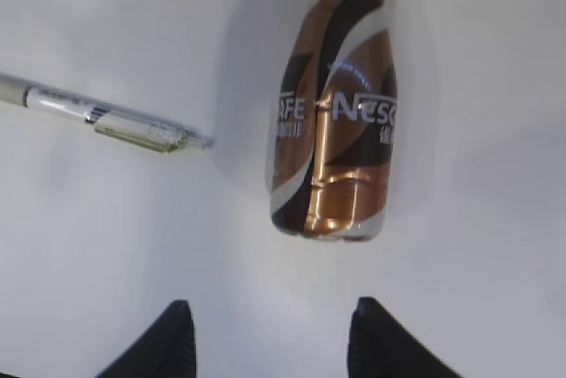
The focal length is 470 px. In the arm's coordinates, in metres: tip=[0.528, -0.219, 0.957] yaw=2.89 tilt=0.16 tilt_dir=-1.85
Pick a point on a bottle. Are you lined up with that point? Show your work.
Bottle: at (336, 117)
Spot straight below the gripper: (263, 185)
Offset right in the image ~ 0.032 m
Offset up in the image ~ 0.041 m
Image right, in the arm's axes = (cos(yaw), sin(yaw)) = (cos(2.89), sin(2.89)) = (-0.969, 0.249)
Image up, in the arm's axes = (-sin(yaw), cos(yaw)) = (-0.249, -0.969)
Move = offset right * image right + offset up * image up = 0.032 * (-0.969, 0.249) + 0.041 * (-0.249, -0.969) = (-0.041, -0.032) m
Target = tip + move = (0.528, -0.219) + (-0.041, -0.032) = (0.487, -0.251) m
Distance to move = sqrt((-0.041)**2 + (-0.032)**2) = 0.052 m
Lined up (within 0.02 m)? 0.052 >= 0.02, so no
